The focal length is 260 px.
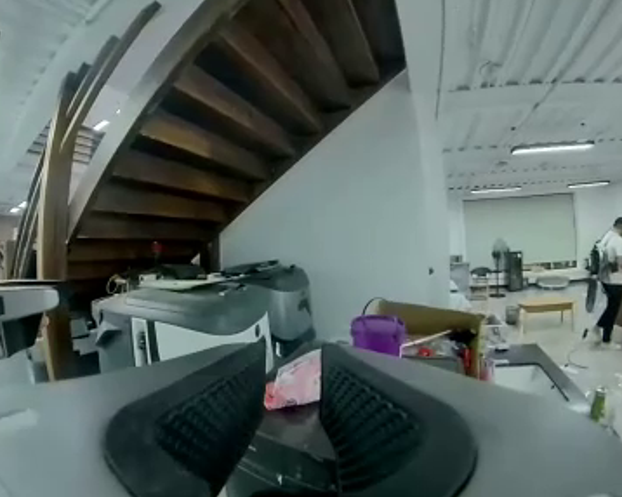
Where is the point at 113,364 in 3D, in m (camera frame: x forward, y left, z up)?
(0.841, 0.757, -0.475)

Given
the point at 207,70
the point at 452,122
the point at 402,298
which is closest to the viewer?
the point at 207,70

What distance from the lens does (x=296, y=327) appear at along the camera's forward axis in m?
1.596

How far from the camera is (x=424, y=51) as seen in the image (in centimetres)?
121.7

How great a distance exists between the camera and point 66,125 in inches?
42.58

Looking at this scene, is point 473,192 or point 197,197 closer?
point 197,197

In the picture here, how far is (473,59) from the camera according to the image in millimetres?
1520

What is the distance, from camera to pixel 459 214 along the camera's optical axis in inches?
225.22

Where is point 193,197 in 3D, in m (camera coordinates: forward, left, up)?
(1.773, 0.856, 0.364)

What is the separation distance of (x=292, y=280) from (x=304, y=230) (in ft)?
1.623

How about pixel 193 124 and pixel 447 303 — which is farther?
pixel 447 303

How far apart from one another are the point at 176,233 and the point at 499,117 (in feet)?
11.520

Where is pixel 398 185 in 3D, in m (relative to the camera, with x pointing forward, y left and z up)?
(1.712, -0.604, 0.424)

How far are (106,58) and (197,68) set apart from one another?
1.756 ft

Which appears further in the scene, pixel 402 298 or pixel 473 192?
pixel 473 192

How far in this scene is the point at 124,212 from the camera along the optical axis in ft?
4.399

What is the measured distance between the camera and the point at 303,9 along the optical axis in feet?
3.002

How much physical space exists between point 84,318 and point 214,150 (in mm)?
1496

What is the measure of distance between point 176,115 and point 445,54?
1.579 m

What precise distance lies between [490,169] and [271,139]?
13.326ft

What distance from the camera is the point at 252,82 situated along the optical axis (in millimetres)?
1134

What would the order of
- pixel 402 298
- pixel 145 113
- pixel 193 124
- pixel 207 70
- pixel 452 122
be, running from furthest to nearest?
pixel 452 122 > pixel 402 298 > pixel 193 124 > pixel 207 70 > pixel 145 113

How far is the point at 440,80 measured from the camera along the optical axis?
4.976 ft
